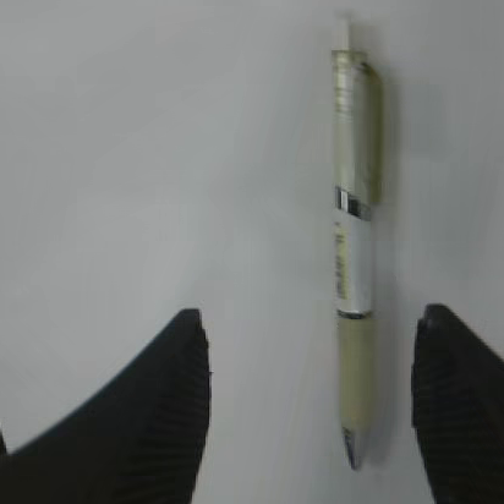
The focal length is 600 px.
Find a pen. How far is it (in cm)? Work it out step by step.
Pixel: (356, 81)
Endpoints: (356, 50), (361, 462)
Size in the image = sqrt((361 - 356)^2 + (462 - 50)^2) = 412 px
Physical size: about 13.9 cm
Distance from the camera = focal length * physical size / size in the image = 600 * 13.9 / 412 = 20.2 cm
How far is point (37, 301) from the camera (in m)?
0.227
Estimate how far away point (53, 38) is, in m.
0.213
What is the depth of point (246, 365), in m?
0.215
